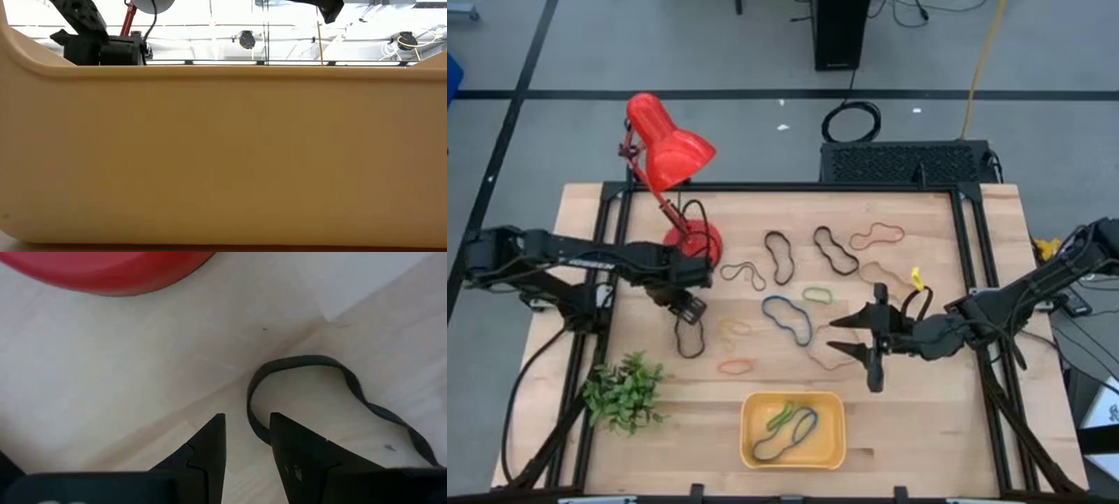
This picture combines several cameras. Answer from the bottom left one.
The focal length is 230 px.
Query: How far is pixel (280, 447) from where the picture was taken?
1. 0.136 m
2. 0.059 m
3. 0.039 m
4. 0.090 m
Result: 4
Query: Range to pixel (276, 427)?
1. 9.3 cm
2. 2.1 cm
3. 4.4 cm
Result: 1
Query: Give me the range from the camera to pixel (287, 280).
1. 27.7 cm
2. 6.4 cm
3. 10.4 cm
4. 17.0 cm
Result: 3
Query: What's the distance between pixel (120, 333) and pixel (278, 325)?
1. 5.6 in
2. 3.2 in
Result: 2
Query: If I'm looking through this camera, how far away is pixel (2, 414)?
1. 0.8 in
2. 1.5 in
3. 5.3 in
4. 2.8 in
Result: 3
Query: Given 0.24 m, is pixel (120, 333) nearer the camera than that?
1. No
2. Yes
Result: 2
